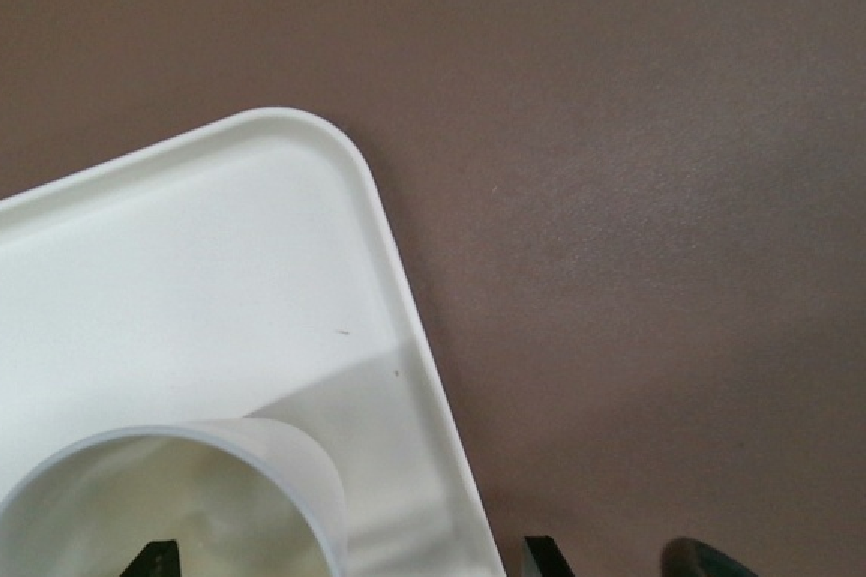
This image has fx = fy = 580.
Q1. Would you need to subtract from the cup near [243, 490]'s x-coordinate to reach the centre's x?
Options: yes | no
A1. no

Q2. With the camera turning rightward, would whatever is at the centre of the current view leave the shot later or earlier than the tray near [210, 274]?
Options: earlier | later
A2. later

